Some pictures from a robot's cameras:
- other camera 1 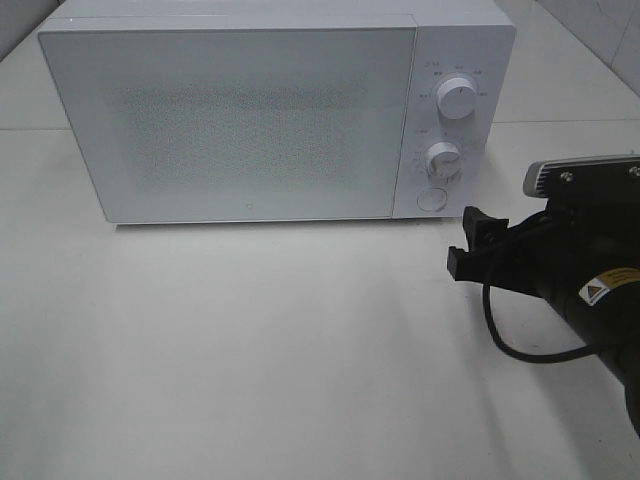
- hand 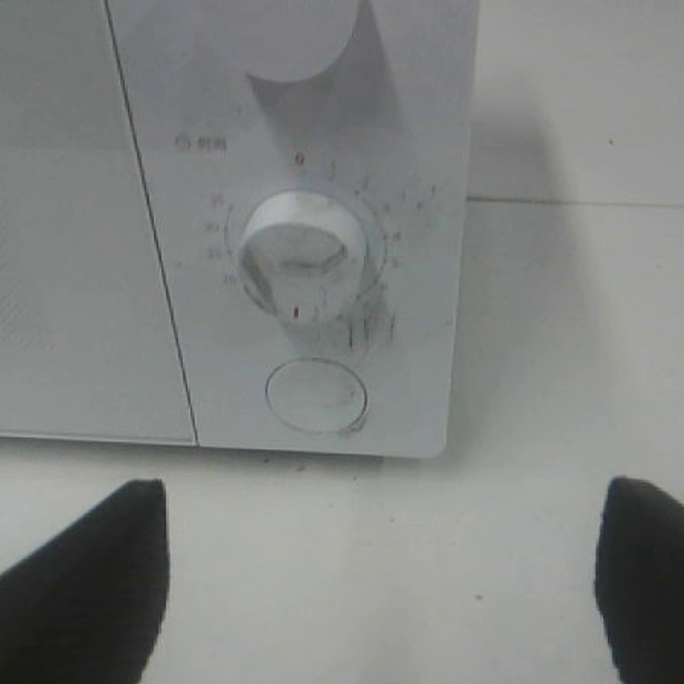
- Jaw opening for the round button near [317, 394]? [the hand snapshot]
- 1.4 in
